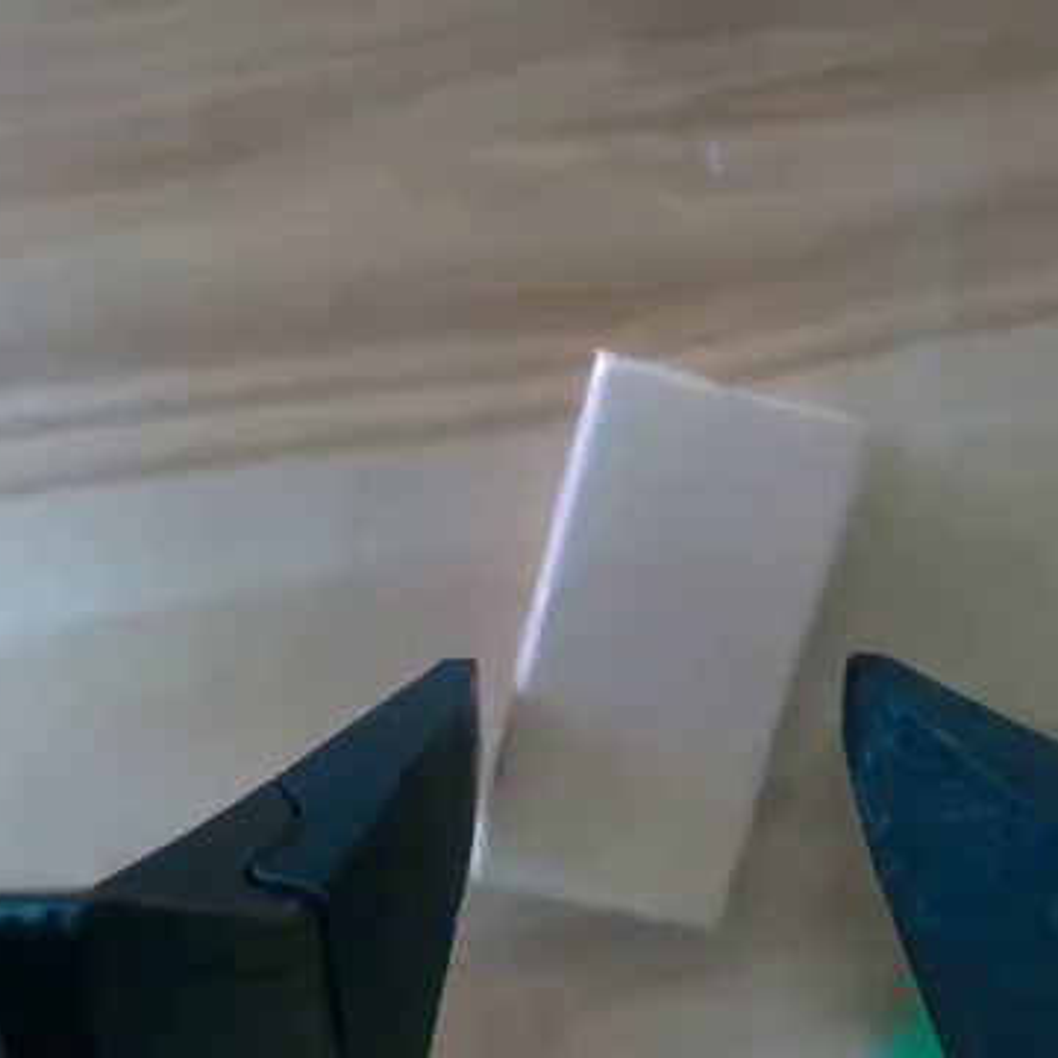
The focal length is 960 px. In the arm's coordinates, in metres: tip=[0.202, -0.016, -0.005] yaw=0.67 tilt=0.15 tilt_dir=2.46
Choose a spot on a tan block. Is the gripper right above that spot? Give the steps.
Tan block: pixel (671, 636)
Where the gripper would land: (675, 690)
Offset right in the image ~ -0.001 m
Offset up in the image ~ 0.006 m
Image right, in the arm's axes = (cos(yaw), sin(yaw)) = (cos(0.67), sin(0.67)) = (0.784, 0.621)
Image up, in the arm's axes = (-sin(yaw), cos(yaw)) = (-0.621, 0.784)
Move = offset right * image right + offset up * image up = -0.001 * (0.784, 0.621) + 0.006 * (-0.621, 0.784) = (-0.005, 0.004) m
Goal = tip + move = (0.202, -0.016) + (-0.005, 0.004) = (0.197, -0.012) m
Distance to move = sqrt((-0.005)**2 + 0.004**2) = 0.006 m
Lined up (within 0.02 m)? 0.006 < 0.02, so yes
